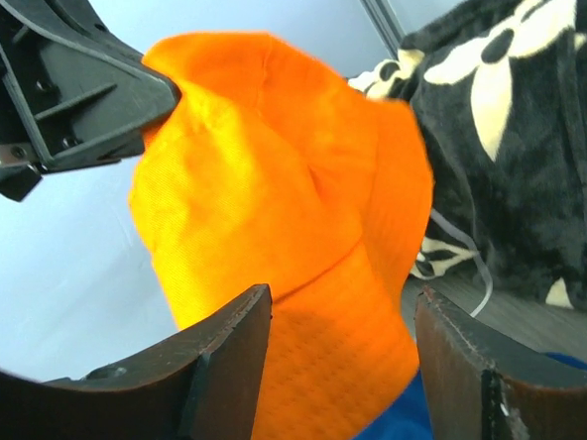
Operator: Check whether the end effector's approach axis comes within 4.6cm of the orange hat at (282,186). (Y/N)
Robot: Y.
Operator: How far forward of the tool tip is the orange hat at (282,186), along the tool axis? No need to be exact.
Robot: Approx. 2in.
